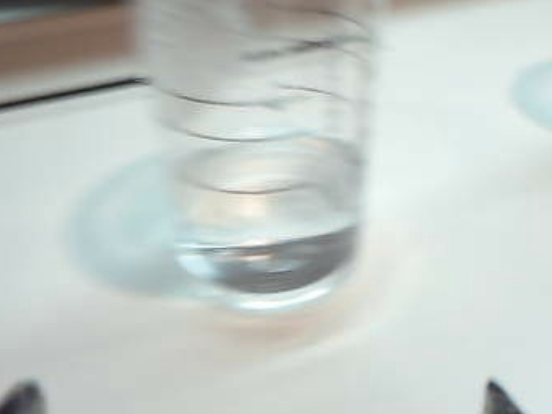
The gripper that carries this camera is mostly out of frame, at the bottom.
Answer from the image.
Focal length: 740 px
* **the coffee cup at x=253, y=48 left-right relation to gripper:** Left.
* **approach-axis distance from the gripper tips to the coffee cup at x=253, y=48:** 12.3 centimeters.
